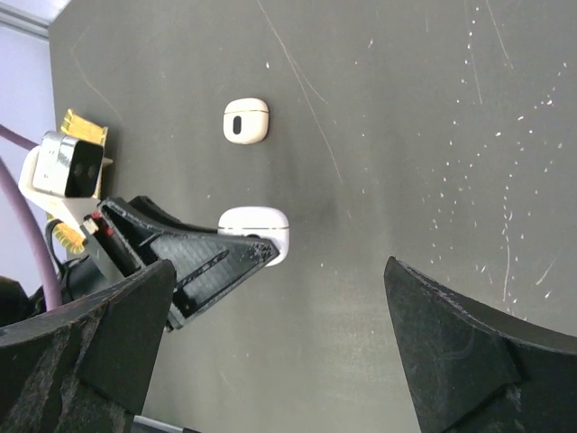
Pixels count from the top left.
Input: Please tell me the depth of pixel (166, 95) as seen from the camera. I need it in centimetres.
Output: Approx. 46.6 centimetres
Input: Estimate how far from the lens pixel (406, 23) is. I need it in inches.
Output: Approx. 11.0 inches
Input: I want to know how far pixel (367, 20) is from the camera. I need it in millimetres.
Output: Approx. 299 millimetres
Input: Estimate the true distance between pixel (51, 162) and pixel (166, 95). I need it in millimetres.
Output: Approx. 265 millimetres
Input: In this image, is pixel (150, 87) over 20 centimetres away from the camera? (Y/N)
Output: Y
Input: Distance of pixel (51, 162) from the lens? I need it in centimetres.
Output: Approx. 23.4 centimetres
